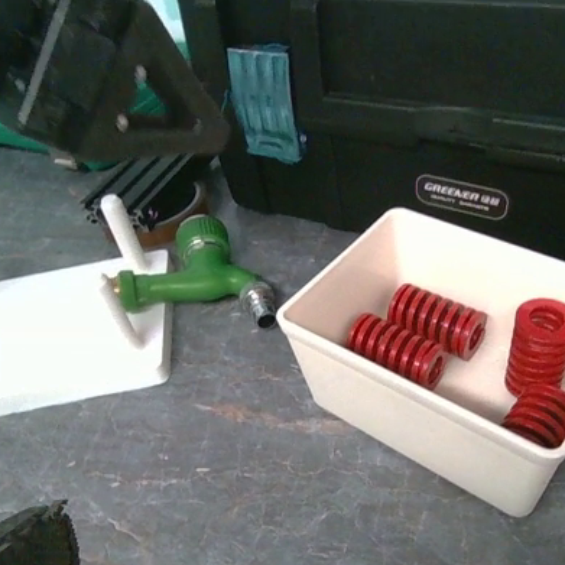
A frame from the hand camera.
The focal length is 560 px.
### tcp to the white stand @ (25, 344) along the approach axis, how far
approximately 24.8 centimeters

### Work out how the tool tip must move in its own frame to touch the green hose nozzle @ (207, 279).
left: 8.2 centimeters, down: 6.3 centimeters, forward: 27.9 centimeters

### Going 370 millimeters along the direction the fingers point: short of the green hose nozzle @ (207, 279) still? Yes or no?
no

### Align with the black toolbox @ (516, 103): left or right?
right

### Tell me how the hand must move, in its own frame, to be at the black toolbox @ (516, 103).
right: 9.8 centimeters, up: 4.9 centimeters, forward: 24.9 centimeters

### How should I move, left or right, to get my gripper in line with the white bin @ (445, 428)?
right

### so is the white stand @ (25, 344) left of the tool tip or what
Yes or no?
yes

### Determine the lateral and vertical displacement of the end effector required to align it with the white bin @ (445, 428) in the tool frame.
right: 5.0 centimeters, down: 7.1 centimeters

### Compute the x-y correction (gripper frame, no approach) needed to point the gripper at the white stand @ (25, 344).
left: 19.9 centimeters, down: 9.7 centimeters

